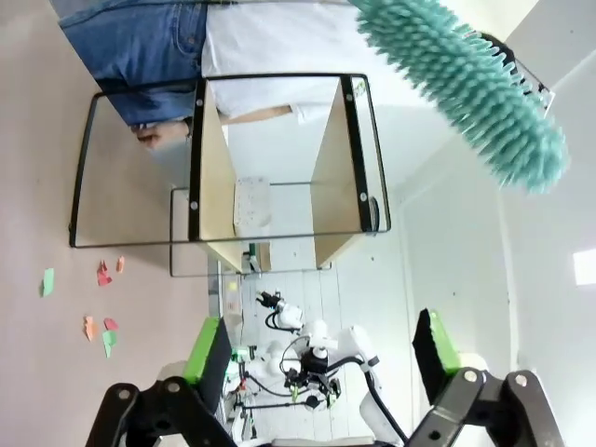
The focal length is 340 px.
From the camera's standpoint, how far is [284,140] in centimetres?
241.4

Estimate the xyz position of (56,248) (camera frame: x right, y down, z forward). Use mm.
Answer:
(-258, 21, 295)

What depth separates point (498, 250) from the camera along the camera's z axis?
2.192 metres

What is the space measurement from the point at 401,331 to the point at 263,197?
137.50 inches

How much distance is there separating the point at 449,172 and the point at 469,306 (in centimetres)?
120.3

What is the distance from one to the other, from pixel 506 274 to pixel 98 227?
8.146ft

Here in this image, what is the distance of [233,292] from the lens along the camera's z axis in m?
2.155

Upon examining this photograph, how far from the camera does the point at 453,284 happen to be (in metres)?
2.842

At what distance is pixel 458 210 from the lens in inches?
107.31

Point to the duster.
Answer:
(466,78)

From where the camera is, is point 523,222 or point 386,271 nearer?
point 523,222

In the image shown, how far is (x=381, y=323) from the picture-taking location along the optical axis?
12.051ft

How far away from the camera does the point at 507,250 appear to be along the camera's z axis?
6.789ft

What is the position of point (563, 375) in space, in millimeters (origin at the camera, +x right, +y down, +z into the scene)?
(1594, 883, 1424)

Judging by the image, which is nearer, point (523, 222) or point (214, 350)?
point (214, 350)

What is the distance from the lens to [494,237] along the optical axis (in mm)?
2236

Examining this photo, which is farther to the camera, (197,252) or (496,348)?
(496,348)

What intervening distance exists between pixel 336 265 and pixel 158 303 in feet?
10.881
